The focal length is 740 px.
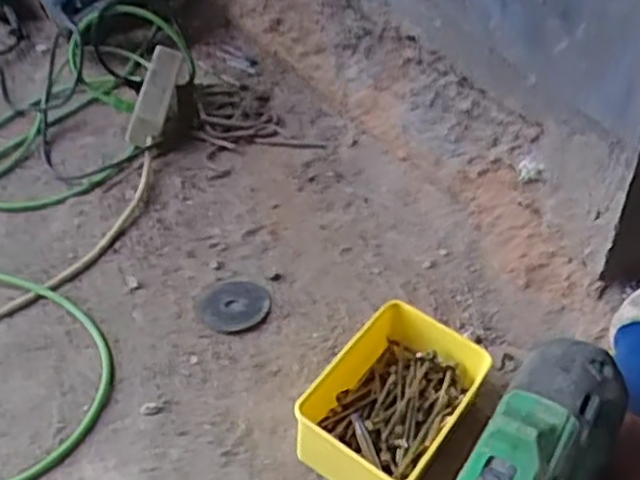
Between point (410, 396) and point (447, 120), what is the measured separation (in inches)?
13.60

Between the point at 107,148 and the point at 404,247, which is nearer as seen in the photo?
the point at 404,247

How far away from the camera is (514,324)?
0.746 m

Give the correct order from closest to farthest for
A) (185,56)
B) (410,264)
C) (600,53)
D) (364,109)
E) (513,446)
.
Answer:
(513,446) < (600,53) < (410,264) < (364,109) < (185,56)

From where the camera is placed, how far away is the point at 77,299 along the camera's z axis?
0.784m

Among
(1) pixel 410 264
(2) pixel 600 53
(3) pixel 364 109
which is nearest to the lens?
(2) pixel 600 53

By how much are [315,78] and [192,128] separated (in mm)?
190

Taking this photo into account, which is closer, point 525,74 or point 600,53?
point 600,53

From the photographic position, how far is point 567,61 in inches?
24.34

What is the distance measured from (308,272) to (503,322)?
0.707 ft

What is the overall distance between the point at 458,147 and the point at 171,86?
1.505 feet

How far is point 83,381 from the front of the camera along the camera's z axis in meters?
0.704

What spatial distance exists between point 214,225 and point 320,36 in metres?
0.339

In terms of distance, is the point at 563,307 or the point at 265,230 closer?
the point at 563,307

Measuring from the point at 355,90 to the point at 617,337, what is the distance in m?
0.604

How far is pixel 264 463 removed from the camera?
63.5 centimetres

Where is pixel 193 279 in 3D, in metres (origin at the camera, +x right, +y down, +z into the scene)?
(-0.140, 0.043, 0.816)

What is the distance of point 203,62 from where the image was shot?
116.4cm

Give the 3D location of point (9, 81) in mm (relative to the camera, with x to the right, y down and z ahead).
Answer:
(-476, -242, 1138)

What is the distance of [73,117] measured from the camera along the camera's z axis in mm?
1053

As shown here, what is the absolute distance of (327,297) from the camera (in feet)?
2.559

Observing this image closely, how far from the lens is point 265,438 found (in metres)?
0.651

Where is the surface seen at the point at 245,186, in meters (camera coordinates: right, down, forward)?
(-0.095, -0.068, 0.942)
